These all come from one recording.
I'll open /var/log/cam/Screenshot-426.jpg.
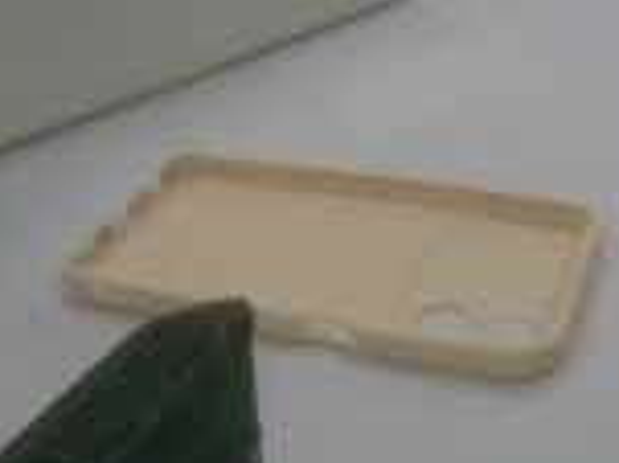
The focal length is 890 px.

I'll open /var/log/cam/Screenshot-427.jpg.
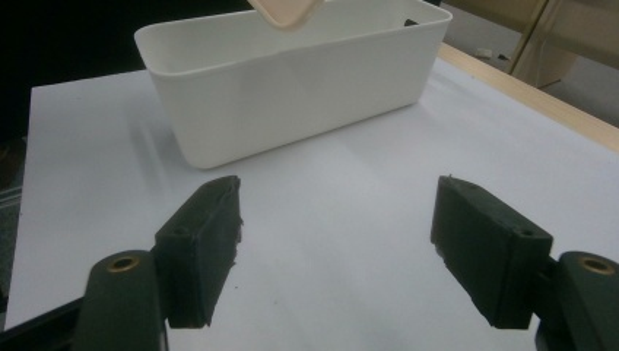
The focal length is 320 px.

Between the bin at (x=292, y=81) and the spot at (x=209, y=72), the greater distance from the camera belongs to the bin at (x=292, y=81).
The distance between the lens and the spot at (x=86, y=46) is 48 cm.
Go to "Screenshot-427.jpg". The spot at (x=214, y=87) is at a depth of 22 cm.
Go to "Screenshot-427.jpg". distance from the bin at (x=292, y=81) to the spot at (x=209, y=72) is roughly 7 cm
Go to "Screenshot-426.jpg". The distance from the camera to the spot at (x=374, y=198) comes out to 33 cm.
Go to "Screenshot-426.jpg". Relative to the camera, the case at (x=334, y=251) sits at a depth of 31 cm.
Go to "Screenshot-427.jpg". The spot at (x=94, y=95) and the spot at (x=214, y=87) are 22 cm apart.
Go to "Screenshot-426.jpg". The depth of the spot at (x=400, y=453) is 23 cm.
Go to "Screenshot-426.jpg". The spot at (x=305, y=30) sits 45 cm from the camera.
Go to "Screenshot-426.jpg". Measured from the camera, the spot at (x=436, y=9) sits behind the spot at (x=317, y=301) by 18 cm.
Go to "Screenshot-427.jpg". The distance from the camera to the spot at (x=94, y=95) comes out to 35 cm.
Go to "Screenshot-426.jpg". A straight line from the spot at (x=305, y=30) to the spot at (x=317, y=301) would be 20 cm long.
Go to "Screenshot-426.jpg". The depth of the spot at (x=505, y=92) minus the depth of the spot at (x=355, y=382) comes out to 13 cm.
